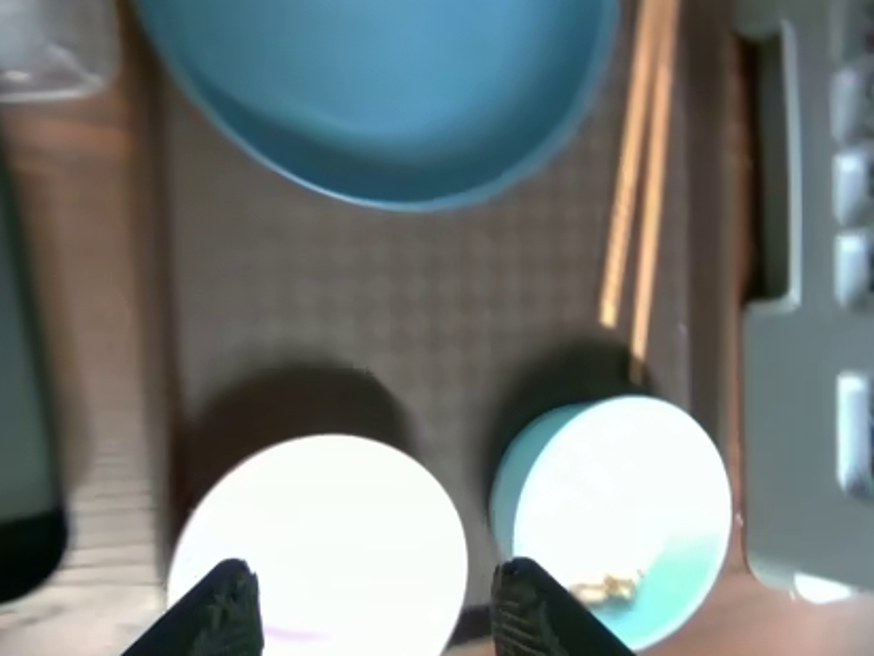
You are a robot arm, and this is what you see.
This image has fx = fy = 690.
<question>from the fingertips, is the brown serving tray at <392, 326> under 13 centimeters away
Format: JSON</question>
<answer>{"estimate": false}</answer>
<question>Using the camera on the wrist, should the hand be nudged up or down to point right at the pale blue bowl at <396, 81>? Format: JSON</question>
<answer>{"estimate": "up"}</answer>
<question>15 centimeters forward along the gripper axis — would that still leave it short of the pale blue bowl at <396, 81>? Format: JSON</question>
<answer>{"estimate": true}</answer>
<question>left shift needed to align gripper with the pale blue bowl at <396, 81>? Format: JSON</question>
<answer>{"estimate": false}</answer>
